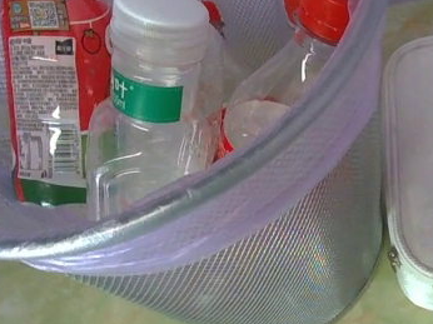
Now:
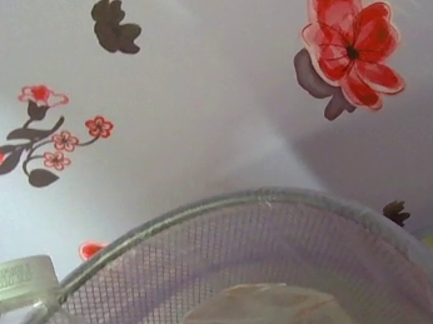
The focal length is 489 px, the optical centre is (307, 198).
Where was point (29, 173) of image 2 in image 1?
out of view
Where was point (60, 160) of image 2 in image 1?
out of view
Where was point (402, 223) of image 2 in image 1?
hidden
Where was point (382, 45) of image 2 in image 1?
out of view
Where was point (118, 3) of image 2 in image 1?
out of view
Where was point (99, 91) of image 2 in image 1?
out of view
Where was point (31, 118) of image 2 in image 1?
out of view
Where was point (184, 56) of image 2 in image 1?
out of view
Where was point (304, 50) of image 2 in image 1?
out of view
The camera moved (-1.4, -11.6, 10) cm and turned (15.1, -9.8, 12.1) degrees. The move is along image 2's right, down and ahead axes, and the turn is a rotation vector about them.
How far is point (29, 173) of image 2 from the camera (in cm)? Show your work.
Match in image 1: out of view, so can't triangulate
Estimated depth ≈ 41.8 cm
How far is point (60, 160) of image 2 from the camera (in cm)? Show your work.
Match in image 1: out of view, so can't triangulate
Estimated depth ≈ 41.4 cm
